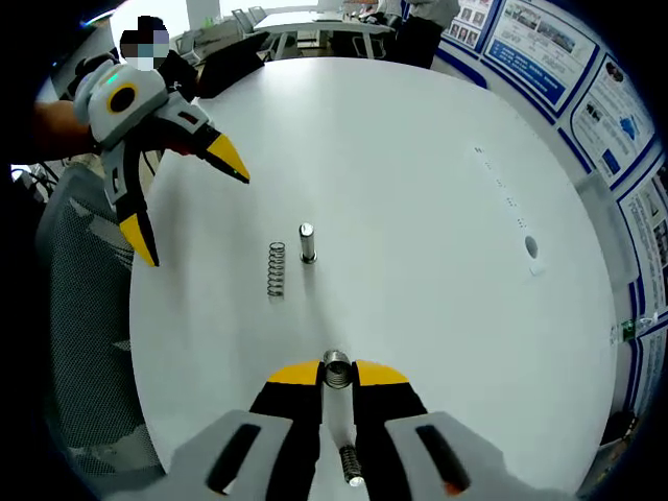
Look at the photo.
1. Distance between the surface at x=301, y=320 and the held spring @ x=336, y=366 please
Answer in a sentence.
The distance separating the surface at x=301, y=320 and the held spring @ x=336, y=366 is roughly 0.088 m.
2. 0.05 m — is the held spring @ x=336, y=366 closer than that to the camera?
nope
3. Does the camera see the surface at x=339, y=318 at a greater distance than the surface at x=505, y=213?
nope
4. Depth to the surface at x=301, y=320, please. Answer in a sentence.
From the lens, the surface at x=301, y=320 is about 0.197 m away.
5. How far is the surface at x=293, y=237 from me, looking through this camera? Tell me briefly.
The camera depth at the surface at x=293, y=237 is 0.228 m.
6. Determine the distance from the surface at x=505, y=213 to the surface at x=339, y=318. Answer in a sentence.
The vector from the surface at x=505, y=213 to the surface at x=339, y=318 has a length of 0.309 m.
